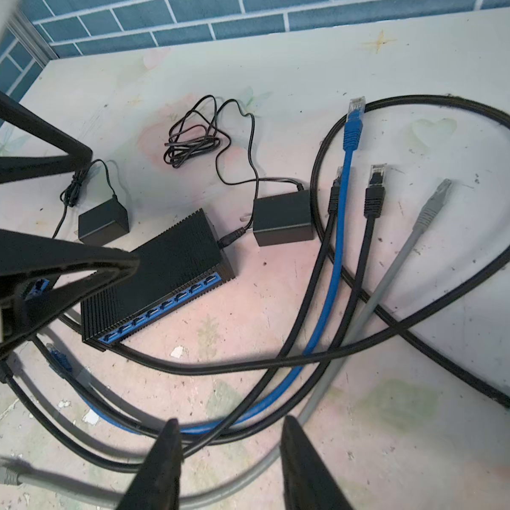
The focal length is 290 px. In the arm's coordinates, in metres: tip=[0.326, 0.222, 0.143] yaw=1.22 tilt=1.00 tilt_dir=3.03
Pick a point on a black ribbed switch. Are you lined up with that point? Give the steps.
Black ribbed switch: at (164, 273)
Spot straight below the gripper: (286, 431)
Offset right in the image ≈ -0.089 m
Offset up in the image ≈ 0.115 m
Image right, in the arm's axes = (cos(yaw), sin(yaw)) = (cos(1.22), sin(1.22)) = (0.344, 0.939)
Image up, in the arm's axes = (-sin(yaw), cos(yaw)) = (-0.939, 0.344)
Move = offset right * image right + offset up * image up = -0.089 * (0.344, 0.939) + 0.115 * (-0.939, 0.344) = (-0.139, -0.044) m
Goal = tip + move = (0.326, 0.222) + (-0.139, -0.044) = (0.187, 0.178) m
Distance to move = sqrt((-0.139)^2 + (-0.044)^2) = 0.146 m
Lined up (within 0.02 m)? 0.146 >= 0.02, so no
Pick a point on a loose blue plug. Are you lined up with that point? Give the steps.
Loose blue plug: at (353, 121)
Spot straight below the gripper: (286, 431)
Offset right in the image ≈ 0.086 m
Offset up in the image ≈ 0.219 m
Image right, in the arm's axes = (cos(yaw), sin(yaw)) = (cos(1.22), sin(1.22)) = (0.344, 0.939)
Image up, in the arm's axes = (-sin(yaw), cos(yaw)) = (-0.939, 0.344)
Move = offset right * image right + offset up * image up = 0.086 * (0.344, 0.939) + 0.219 * (-0.939, 0.344) = (-0.176, 0.156) m
Goal = tip + move = (0.326, 0.222) + (-0.176, 0.156) = (0.150, 0.378) m
Distance to move = sqrt((-0.176)^2 + 0.156^2) = 0.235 m
Lined up (within 0.02 m)? 0.235 >= 0.02, so no
